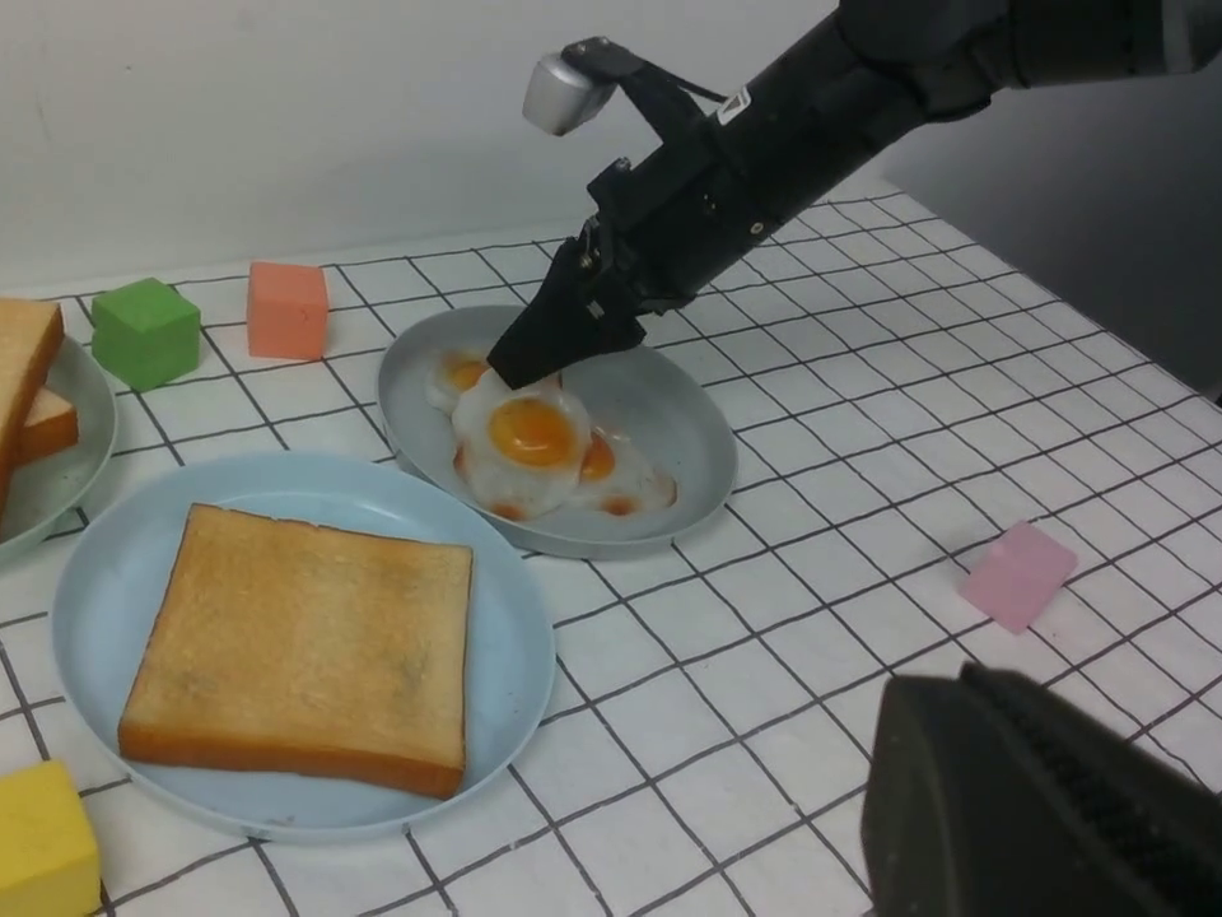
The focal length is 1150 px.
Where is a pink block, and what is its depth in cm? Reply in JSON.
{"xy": [1020, 577], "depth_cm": 55.5}
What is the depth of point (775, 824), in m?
0.436
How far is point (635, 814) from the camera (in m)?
0.423
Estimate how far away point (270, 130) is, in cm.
60.3
